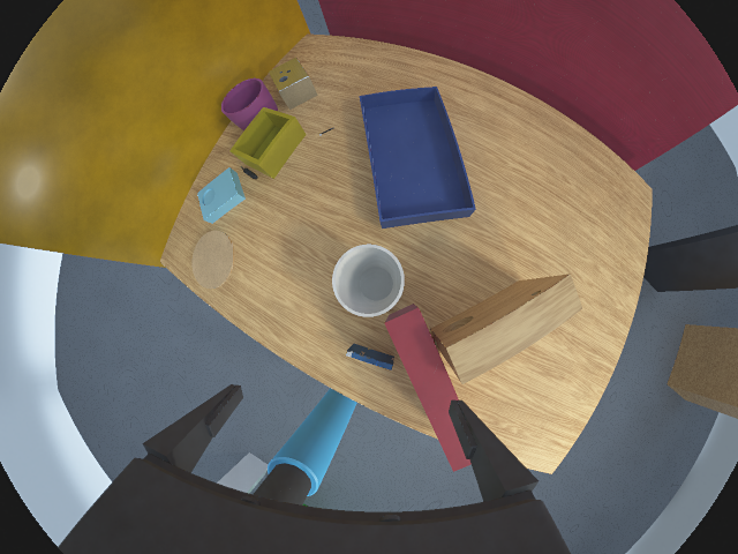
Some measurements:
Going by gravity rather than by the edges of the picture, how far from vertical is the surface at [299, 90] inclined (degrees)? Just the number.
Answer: 0
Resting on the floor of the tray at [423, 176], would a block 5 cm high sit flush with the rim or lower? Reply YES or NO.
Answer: NO
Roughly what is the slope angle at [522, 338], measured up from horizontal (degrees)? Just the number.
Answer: 0
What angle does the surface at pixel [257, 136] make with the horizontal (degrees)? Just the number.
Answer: 89
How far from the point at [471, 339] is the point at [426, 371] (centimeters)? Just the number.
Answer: 6
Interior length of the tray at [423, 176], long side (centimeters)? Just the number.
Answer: 20
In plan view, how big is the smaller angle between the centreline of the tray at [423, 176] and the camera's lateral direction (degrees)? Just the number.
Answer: 82
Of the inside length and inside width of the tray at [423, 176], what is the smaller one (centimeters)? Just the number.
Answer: 11
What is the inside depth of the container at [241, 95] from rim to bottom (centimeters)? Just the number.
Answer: 6
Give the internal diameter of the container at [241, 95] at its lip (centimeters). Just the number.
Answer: 8
